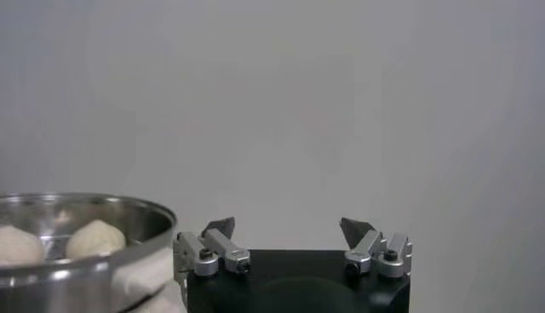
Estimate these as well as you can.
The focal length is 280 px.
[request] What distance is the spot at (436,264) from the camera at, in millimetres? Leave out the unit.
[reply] 512
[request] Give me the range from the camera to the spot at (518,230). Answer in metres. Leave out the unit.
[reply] 0.473
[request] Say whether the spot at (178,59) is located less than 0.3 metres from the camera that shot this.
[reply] no
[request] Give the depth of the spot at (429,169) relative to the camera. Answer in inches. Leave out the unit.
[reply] 20.2
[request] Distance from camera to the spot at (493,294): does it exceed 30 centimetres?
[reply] yes
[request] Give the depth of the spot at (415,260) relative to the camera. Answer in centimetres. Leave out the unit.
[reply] 52.3
